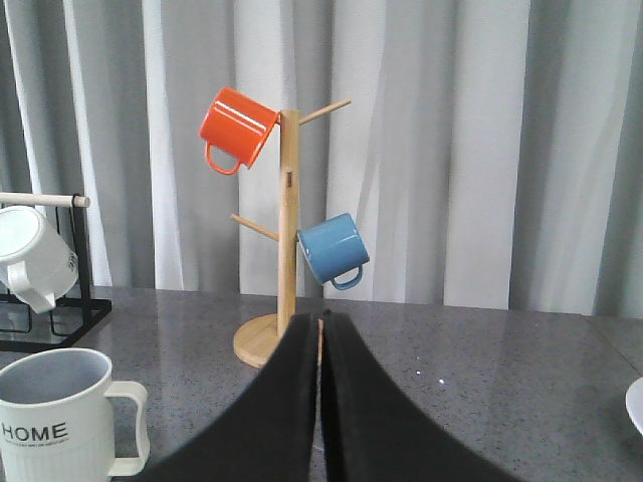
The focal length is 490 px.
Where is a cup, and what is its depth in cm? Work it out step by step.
Position in the image: (334, 248)
Edge pixels: (309, 265), (362, 242)
Span in pixels = √((362 − 309)² + (265 − 242)²) = 58 px
Actual span ≈ 6.6 cm
Distance from the camera = focal length × actual span ÷ span in pixels = 490 × 6.6 ÷ 58 = 55.8 cm
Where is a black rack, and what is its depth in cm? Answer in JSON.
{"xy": [27, 331], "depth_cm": 62.8}
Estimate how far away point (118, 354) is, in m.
0.592
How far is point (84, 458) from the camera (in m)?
0.367
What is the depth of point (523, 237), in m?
0.726
